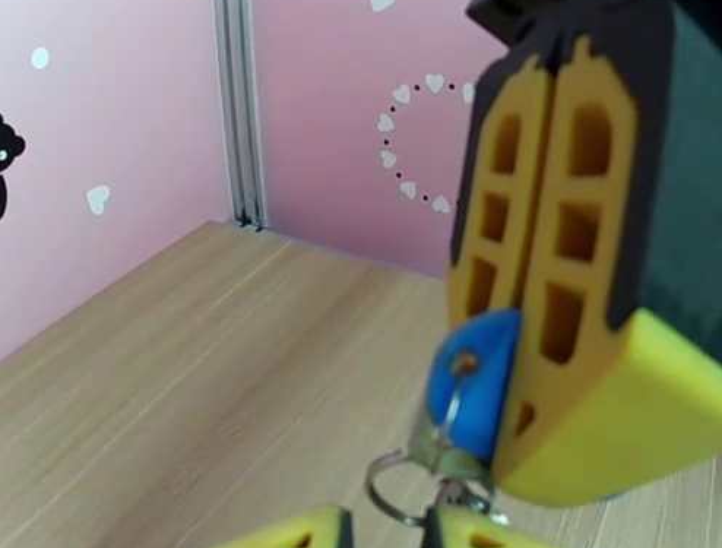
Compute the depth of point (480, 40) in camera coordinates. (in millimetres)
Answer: about 637 millimetres
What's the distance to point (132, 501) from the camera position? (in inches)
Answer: about 16.9 inches
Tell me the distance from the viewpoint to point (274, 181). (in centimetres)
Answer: about 87.7 centimetres
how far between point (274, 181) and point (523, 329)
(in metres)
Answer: about 0.821 metres
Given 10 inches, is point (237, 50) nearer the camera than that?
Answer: no
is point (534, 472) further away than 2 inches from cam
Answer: yes
